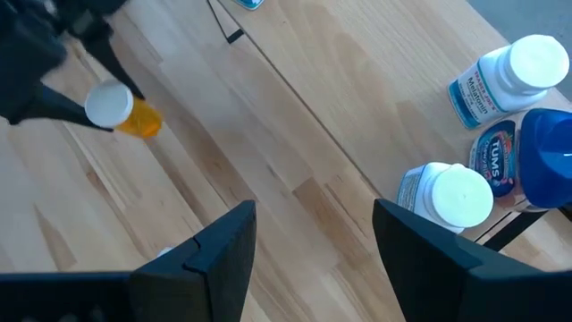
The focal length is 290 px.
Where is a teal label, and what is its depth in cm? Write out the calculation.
Pixel: (493, 162)
Edge pixels: (493, 125), (493, 194)
Apparent size = 194 − 125 = 69 px
Physical size ≈ 5.7 cm
Distance = focal length × physical size ÷ apparent size = 290 × 5.7 ÷ 69 = 24.0 cm
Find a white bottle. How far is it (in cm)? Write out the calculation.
Pixel: (505, 83)
Edge pixels: (496, 49), (522, 107)
Apparent size = √((522 − 496)² + (107 − 49)²) = 64 px
Physical size ≈ 4.8 cm
Distance = focal length × physical size ÷ apparent size = 290 × 4.8 ÷ 64 = 21.8 cm
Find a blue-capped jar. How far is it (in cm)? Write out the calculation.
Pixel: (521, 151)
Edge pixels: (520, 113), (520, 210)
Apparent size = 210 − 113 = 97 px
Physical size ≈ 7.2 cm
Distance = focal length × physical size ÷ apparent size = 290 × 7.2 ÷ 97 = 21.5 cm
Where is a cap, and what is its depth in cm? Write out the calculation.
Pixel: (545, 148)
Edge pixels: (545, 109), (545, 207)
Apparent size = 207 − 109 = 98 px
Physical size ≈ 6.7 cm
Distance = focal length × physical size ÷ apparent size = 290 × 6.7 ÷ 98 = 19.8 cm
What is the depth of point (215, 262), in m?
0.062
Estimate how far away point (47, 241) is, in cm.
43.5
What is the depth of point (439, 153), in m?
0.273
